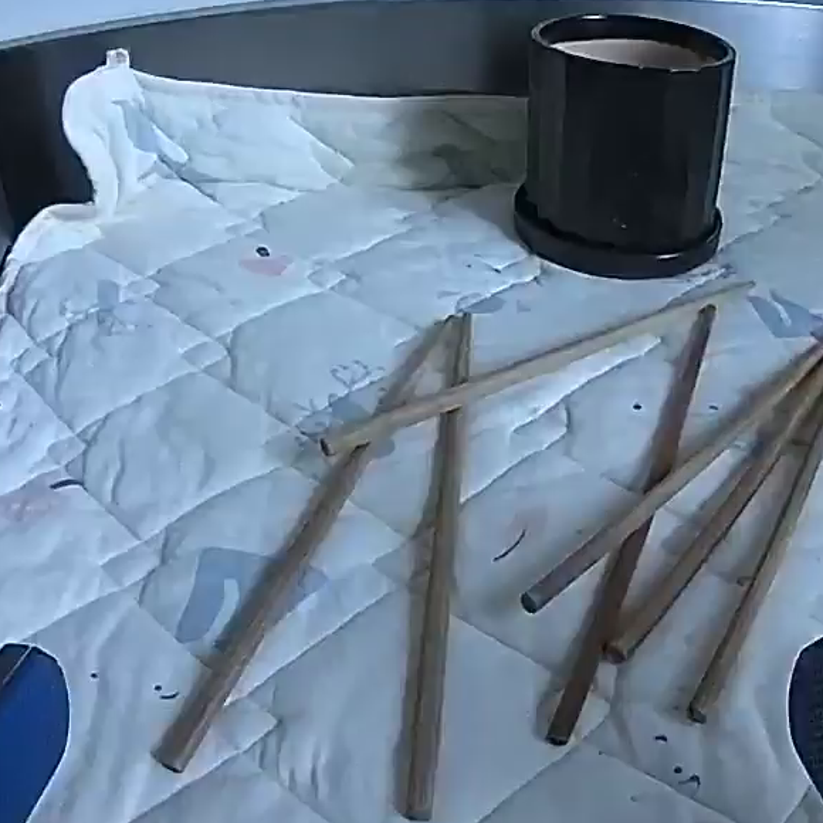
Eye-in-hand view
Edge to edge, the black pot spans 4 inches.
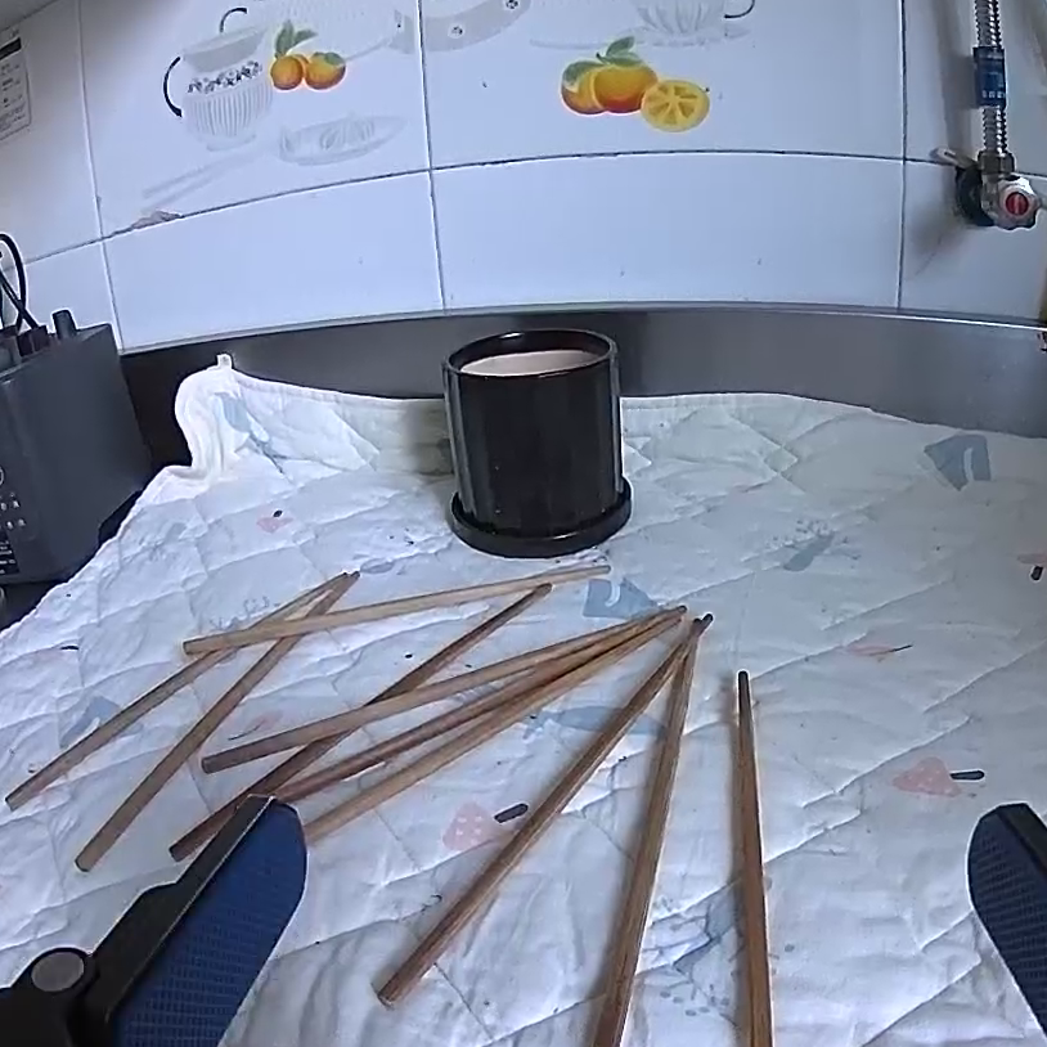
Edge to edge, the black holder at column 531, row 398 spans 4 inches.
